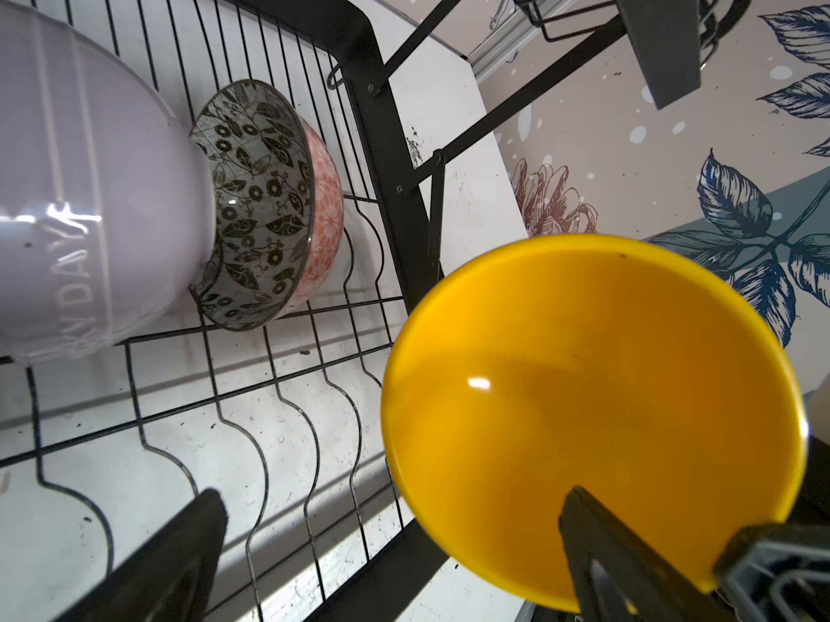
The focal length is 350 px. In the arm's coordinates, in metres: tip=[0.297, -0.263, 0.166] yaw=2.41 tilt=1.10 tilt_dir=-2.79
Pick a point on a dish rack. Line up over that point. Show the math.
Dish rack: at (56, 458)
Spot straight below the gripper: (203, 493)
Gap right in the picture ≈ -0.065 m
Gap up in the picture ≈ 0.014 m
Picture right, in the arm's axes = (cos(yaw), sin(yaw)) = (cos(2.41), sin(2.41)) = (-0.744, 0.668)
Picture up, in the arm's axes = (-sin(yaw), cos(yaw)) = (-0.668, -0.744)
Move = gap right * picture right + gap up * picture up = -0.065 * (-0.744, 0.668) + 0.014 * (-0.668, -0.744) = (0.039, -0.054) m
Target = tip + move = (0.297, -0.263) + (0.039, -0.054) = (0.336, -0.317) m
Length of the move = sqrt(0.039^2 + (-0.054)^2) = 0.067 m
Lined up before moving (within 0.02 m)? 0.067 >= 0.02, so no
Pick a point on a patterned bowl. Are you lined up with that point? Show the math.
Patterned bowl: at (280, 216)
Spot straight below the gripper: (203, 493)
Gap right in the picture ≈ 0.002 m
Gap up in the picture ≈ 0.150 m
Picture right, in the arm's axes = (cos(yaw), sin(yaw)) = (cos(2.41), sin(2.41)) = (-0.744, 0.668)
Picture up, in the arm's axes = (-sin(yaw), cos(yaw)) = (-0.668, -0.744)
Move = gap right * picture right + gap up * picture up = 0.002 * (-0.744, 0.668) + 0.150 * (-0.668, -0.744) = (-0.102, -0.110) m
Target = tip + move = (0.297, -0.263) + (-0.102, -0.110) = (0.195, -0.373) m
Length of the move = sqrt((-0.102)^2 + (-0.110)^2) = 0.150 m
Lined up (within 0.02 m)? 0.150 >= 0.02, so no
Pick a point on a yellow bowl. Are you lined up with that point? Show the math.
Yellow bowl: at (585, 364)
Spot straight below the gripper: (203, 493)
Gap right in the picture ≈ 0.070 m
Gap up in the picture ≈ 0.042 m
Picture right, in the arm's axes = (cos(yaw), sin(yaw)) = (cos(2.41), sin(2.41)) = (-0.744, 0.668)
Picture up, in the arm's axes = (-sin(yaw), cos(yaw)) = (-0.668, -0.744)
Move = gap right * picture right + gap up * picture up = 0.070 * (-0.744, 0.668) + 0.042 * (-0.668, -0.744) = (-0.080, 0.016) m
Target = tip + move = (0.297, -0.263) + (-0.080, 0.016) = (0.217, -0.247) m
Length of the move = sqrt((-0.080)^2 + 0.016^2) = 0.082 m
Lined up (within 0.02 m)? 0.082 >= 0.02, so no
